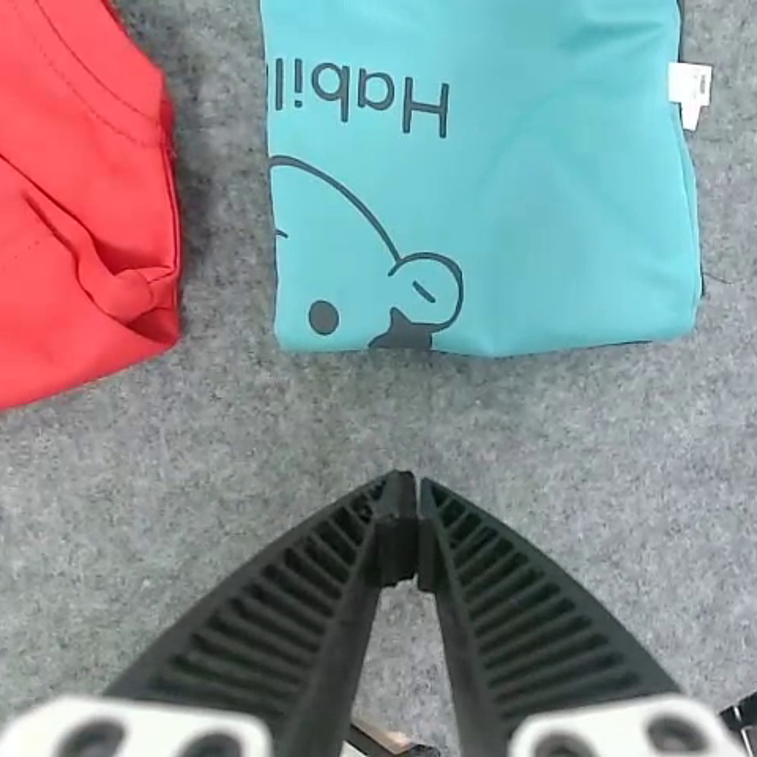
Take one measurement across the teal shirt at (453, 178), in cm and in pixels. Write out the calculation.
Real size ≈ 14.1 cm
Endpoints: (270, 178), (694, 178)
Size in pixels = 694 - 270 = 424 px
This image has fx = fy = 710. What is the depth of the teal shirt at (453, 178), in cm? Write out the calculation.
Distance = focal length * real size / size in pixels = 710 * 14.1 / 424 = 23.6 cm
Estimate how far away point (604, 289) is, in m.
0.242
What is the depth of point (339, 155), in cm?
23.7
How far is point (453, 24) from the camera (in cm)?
25.0
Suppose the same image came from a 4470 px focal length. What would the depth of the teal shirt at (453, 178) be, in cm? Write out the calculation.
Distance = focal length * real size / size in pixels = 4470 * 14.1 / 424 = 148.6 cm
